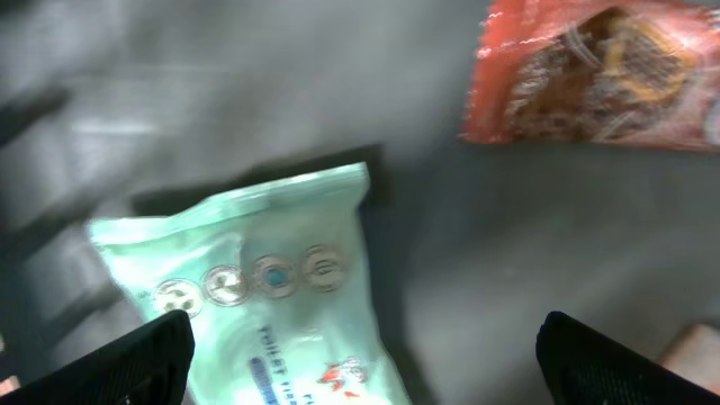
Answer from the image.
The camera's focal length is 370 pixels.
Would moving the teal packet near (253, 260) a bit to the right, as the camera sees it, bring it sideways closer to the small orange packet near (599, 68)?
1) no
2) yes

2)

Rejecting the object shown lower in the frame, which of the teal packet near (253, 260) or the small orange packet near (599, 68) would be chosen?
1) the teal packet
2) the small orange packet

2)

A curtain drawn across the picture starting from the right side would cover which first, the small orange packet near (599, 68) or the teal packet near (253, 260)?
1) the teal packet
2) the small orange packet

2)

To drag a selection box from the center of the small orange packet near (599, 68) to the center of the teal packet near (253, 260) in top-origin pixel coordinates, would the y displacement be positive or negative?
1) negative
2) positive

2)

